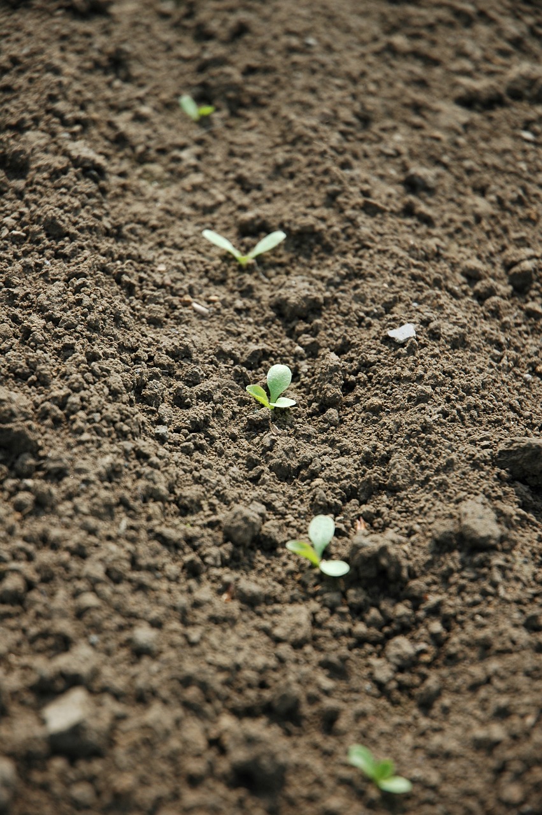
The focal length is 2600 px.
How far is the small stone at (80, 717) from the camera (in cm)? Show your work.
Endpoints: (76, 686), (76, 756)
True size ~ 2.9 cm
Apparent size = 756 - 686 = 70 px
Depth = focal length * true size / apparent size = 2600 * 2.9 / 70 = 107.7 cm
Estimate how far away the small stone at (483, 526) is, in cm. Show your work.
Endpoints: (479, 501), (479, 547)
True size ~ 2.0 cm
Apparent size = 547 - 501 = 46 px
Depth = focal length * true size / apparent size = 2600 * 2.0 / 46 = 113.0 cm
